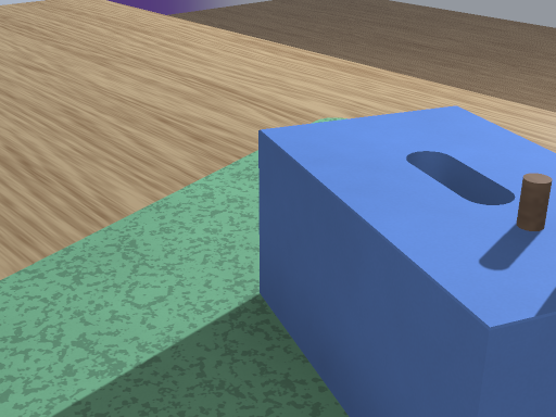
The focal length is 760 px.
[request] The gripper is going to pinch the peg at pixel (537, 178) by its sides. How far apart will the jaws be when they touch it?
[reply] About 0.8 cm
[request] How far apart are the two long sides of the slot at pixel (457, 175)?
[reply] About 1.7 cm
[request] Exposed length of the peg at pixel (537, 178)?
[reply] About 1.5 cm
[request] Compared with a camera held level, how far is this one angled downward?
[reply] About 24 deg
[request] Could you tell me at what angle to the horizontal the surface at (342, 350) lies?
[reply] About 90 deg
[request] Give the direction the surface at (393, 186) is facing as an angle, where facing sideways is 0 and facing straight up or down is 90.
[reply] About 90 deg
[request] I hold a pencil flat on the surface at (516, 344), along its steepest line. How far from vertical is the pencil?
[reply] About 0 deg
